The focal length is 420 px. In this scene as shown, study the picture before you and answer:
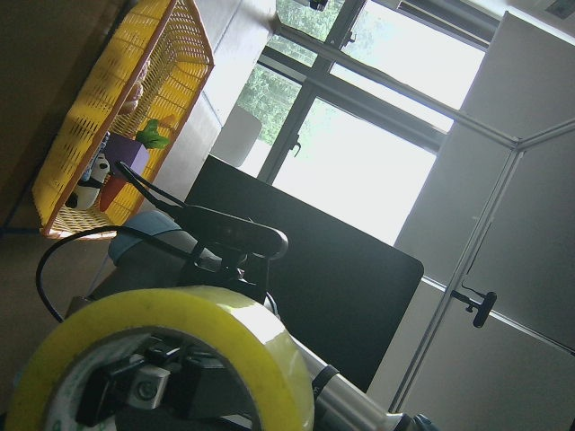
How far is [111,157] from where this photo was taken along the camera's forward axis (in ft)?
2.233

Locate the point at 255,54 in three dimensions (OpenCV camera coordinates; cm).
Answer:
(-10.6, -53.7, 137.0)

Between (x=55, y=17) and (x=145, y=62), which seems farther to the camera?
(x=145, y=62)

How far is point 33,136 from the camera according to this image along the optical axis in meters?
0.539

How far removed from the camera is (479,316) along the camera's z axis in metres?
1.328

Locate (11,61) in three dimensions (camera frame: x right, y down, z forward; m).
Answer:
(-0.297, -0.168, 0.446)

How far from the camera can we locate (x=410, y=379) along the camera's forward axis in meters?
1.348

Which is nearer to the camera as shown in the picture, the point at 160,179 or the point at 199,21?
the point at 199,21

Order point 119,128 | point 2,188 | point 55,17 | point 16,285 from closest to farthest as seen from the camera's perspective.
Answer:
point 55,17 < point 2,188 < point 16,285 < point 119,128

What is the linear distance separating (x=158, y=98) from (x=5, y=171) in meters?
0.367

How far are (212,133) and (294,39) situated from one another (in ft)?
1.455

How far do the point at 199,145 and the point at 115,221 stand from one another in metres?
0.535

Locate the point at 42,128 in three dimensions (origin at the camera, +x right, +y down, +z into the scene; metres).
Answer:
(-0.323, -0.117, 0.548)

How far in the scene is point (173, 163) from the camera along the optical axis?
1.123m

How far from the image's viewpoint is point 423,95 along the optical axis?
56.68 inches

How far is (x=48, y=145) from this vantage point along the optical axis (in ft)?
1.891

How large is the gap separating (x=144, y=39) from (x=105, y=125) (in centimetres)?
13.3

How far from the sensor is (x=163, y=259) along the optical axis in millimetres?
426

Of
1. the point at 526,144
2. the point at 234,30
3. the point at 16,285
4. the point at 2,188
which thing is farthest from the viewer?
the point at 526,144

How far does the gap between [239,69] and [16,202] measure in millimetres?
858

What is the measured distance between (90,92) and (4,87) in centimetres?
13.7

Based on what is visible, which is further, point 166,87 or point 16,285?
point 166,87

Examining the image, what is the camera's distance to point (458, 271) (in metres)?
1.378
